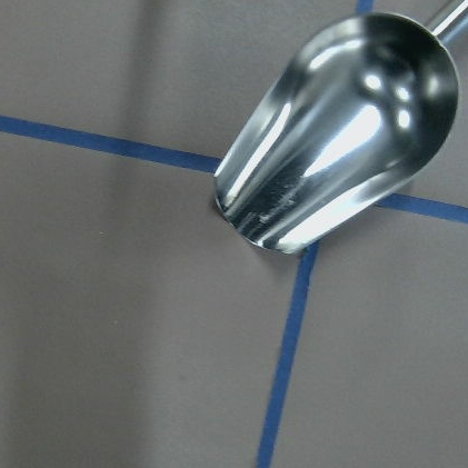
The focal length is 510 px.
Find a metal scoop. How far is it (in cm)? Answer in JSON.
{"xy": [334, 135], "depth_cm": 30.7}
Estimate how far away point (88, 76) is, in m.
0.330
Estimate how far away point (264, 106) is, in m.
0.304
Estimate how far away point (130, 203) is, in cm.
33.3
